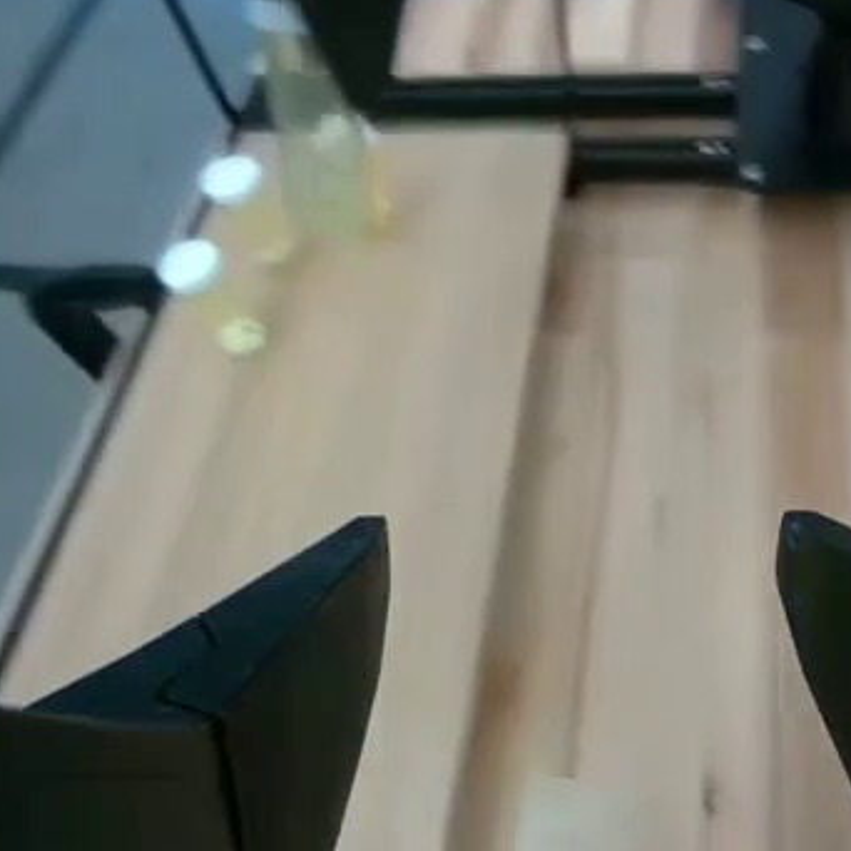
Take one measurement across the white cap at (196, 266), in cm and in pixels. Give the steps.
Physical size: about 2.8 cm
Edge pixels: (158, 266), (220, 266)
Size in pixels = 220 - 158 = 62 px
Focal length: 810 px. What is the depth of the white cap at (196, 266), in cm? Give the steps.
Distance = focal length * physical size / size in pixels = 810 * 2.8 / 62 = 36.6 cm
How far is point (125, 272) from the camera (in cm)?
44.2
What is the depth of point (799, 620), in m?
0.099
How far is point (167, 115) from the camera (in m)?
1.926
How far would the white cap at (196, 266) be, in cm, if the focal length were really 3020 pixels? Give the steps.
Distance = focal length * physical size / size in pixels = 3020 * 2.8 / 62 = 136.4 cm
